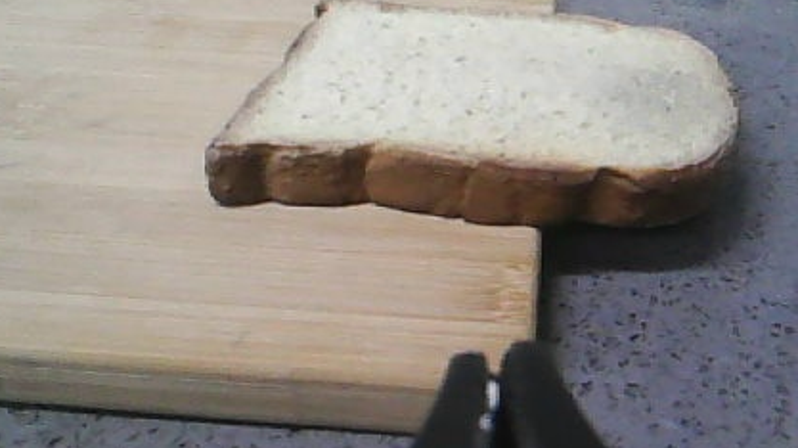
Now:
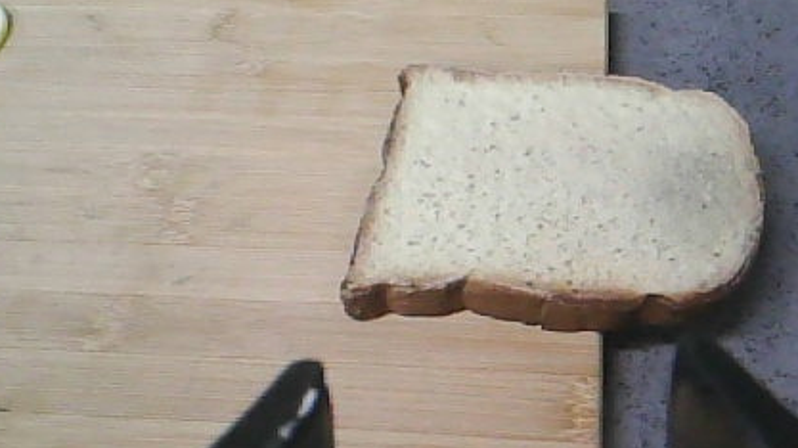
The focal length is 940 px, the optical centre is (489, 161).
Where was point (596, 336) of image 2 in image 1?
[532, 231]
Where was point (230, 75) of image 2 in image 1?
[122, 21]
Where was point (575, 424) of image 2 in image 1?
[500, 306]
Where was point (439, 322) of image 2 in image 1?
[331, 213]
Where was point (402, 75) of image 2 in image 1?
[320, 4]
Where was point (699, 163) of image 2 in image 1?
[660, 77]
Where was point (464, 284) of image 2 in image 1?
[367, 155]
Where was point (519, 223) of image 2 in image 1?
[443, 108]
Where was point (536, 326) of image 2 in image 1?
[457, 219]
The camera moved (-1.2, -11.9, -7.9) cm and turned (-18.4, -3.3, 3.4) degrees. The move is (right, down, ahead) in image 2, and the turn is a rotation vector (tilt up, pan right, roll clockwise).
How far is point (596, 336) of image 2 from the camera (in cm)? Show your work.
In image 1: (532, 231)
Lens distortion: small
Without the rotation = (532, 231) rotated by (18.4, 3.3, -3.4) degrees = (584, -81)
Parallax in y = -81 − 336 = -417 px
Pixels from centre = -81 − 161 = -242 px
Depth = (focal length × move down − pixels from centre × move ahead) ÷ parallax = (940 × (-11.9) − (-242) × (-7.9)) ÷ (-417) = (-11186 − 1911.8) ÷ (-417) = -13097.8 ÷ (-417) = 31.4 cm
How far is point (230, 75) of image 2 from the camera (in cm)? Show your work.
In image 1: (122, 21)
Lens distortion: small
Without the rotation = (122, 21) rotated by (18.4, 3.3, -3.4) degrees = (132, -284)
Parallax in y = -284 − 75 = -359 px
Pixels from centre = -284 − 161 = -445 px
Depth = (focal length × move down − pixels from centre × move ahead) ÷ parallax = (940 × (-11.9) − (-445) × (-7.9)) ÷ (-359) = (-11186 − 3515.5) ÷ (-359) = -14701.5 ÷ (-359) = 41.0 cm
